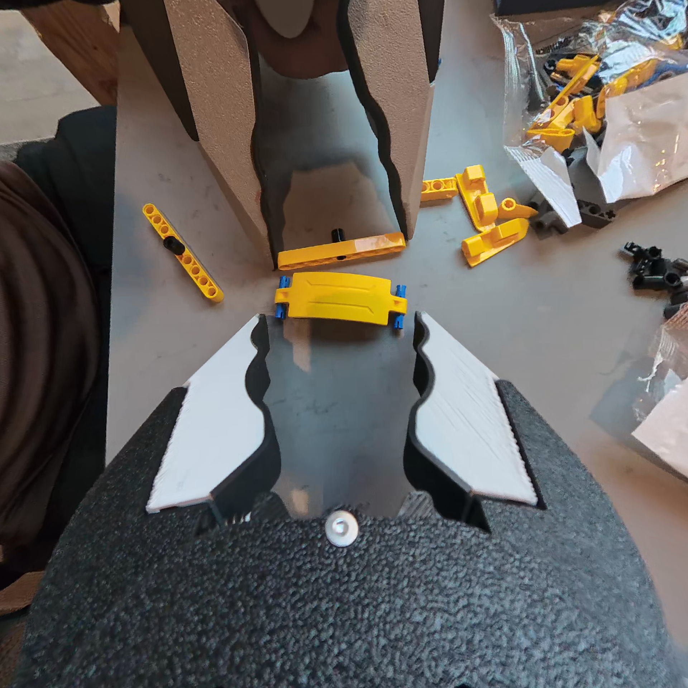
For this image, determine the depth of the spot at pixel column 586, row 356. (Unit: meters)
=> 0.149 m
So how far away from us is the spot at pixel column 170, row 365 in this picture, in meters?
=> 0.161 m
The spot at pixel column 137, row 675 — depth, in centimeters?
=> 3.7 cm
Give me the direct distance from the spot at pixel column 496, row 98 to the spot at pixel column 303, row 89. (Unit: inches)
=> 4.7 in
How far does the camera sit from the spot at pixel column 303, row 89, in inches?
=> 7.2 in
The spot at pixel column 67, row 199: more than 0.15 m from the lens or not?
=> Yep
